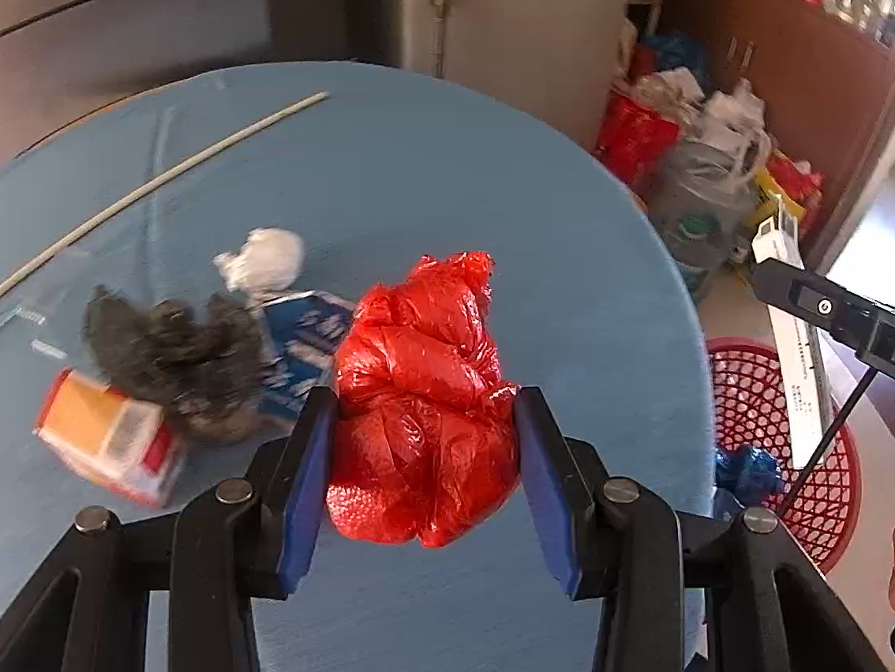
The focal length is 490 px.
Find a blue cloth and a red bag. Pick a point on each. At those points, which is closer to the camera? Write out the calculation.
Blue cloth: pixel (401, 651), depth ≈ 18.6 cm
Red bag: pixel (422, 437), depth ≈ 10.6 cm
Compare the depths: 10.6 < 18.6
Closer: red bag
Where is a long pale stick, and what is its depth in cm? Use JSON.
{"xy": [32, 265], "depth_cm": 35.4}
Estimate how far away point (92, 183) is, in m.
0.445
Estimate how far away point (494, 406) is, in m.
0.113
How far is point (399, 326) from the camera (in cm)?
12.3
